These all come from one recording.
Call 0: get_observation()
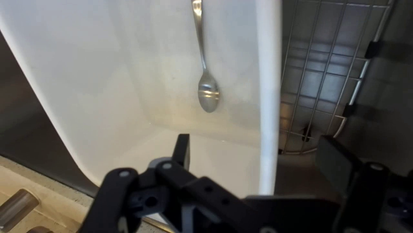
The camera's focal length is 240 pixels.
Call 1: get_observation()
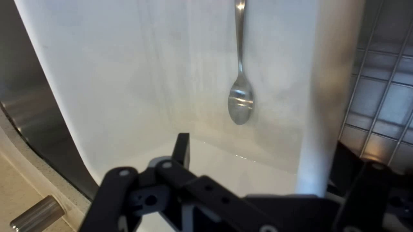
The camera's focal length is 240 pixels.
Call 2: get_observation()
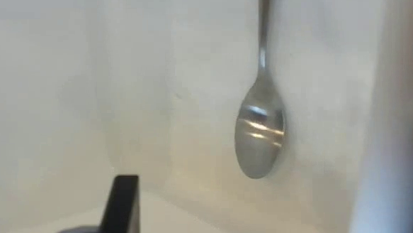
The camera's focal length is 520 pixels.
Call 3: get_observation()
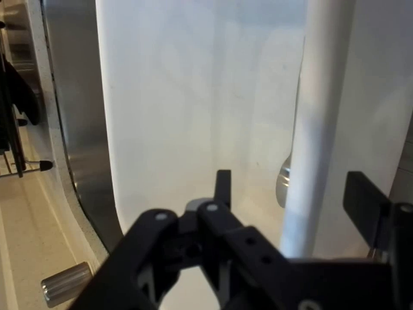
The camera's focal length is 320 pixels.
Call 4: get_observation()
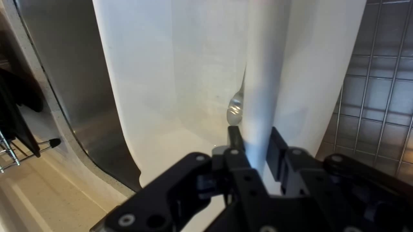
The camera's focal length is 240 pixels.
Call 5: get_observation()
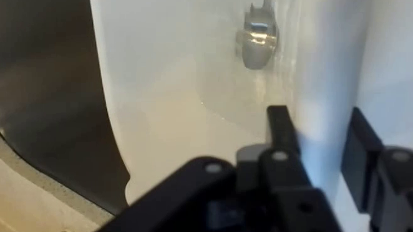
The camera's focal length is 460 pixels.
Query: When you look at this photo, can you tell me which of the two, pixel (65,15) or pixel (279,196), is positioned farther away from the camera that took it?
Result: pixel (65,15)
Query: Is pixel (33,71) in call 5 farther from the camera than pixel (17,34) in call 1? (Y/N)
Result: Y
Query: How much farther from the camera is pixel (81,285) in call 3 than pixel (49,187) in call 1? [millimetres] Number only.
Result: 71
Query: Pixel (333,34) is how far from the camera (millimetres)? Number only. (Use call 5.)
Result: 134
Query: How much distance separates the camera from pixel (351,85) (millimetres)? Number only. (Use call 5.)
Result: 143
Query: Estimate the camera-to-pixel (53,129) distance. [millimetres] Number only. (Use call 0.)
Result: 537
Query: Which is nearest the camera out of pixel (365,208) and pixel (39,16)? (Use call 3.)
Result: pixel (365,208)
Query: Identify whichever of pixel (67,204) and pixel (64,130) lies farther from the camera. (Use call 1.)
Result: pixel (64,130)
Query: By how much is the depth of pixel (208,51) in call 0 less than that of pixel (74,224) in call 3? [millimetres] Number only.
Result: 224
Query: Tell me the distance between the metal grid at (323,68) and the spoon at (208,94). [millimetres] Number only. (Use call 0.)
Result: 172
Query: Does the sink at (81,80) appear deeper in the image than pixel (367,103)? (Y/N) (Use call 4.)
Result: Y
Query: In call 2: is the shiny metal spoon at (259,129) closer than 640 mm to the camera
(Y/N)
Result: Y
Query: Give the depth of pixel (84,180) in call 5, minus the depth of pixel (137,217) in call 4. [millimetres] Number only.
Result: 429
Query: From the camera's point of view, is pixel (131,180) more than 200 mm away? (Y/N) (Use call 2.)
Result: N
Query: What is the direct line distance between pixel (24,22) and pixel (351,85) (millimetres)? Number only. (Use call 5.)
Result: 533
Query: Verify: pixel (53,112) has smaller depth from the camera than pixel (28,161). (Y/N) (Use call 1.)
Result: N
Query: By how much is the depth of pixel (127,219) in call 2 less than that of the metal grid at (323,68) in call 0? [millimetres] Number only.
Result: 207
